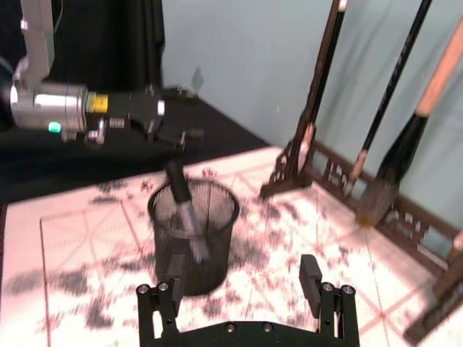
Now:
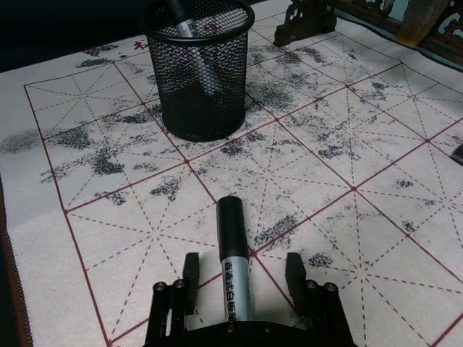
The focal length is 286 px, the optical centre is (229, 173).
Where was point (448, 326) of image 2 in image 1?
out of view
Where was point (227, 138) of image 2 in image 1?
[209, 294]
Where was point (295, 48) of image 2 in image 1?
[277, 202]
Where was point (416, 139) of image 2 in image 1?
[373, 314]
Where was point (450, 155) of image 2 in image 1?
[401, 337]
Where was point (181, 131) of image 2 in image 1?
hidden
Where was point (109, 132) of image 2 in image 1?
[106, 279]
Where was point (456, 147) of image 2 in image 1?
[407, 327]
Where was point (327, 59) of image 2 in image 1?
[302, 218]
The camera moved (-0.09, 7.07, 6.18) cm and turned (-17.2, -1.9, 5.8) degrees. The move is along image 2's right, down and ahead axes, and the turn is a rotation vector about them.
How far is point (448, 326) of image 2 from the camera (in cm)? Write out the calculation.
Match in image 1: out of view, so can't triangulate
Estimated depth ~ 16.4 cm
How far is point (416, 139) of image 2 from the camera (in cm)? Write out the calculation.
Match in image 1: (373, 314)
Lens distortion: small
Without the rotation = (373, 314) rotated by (17.2, 1.9, -5.8) degrees = (381, 206)
Disparity in y = 206 - 139 = 67 px
Pixels from centre = 206 - 173 = 33 px
Depth = (focal length * move down - pixels from centre * move ahead) / disparity = (286 * 7.07 - 33 * 6.18) / 67 = (2022.02 - 203.94) / 67 = 1818.08 / 67 = 27.1 cm
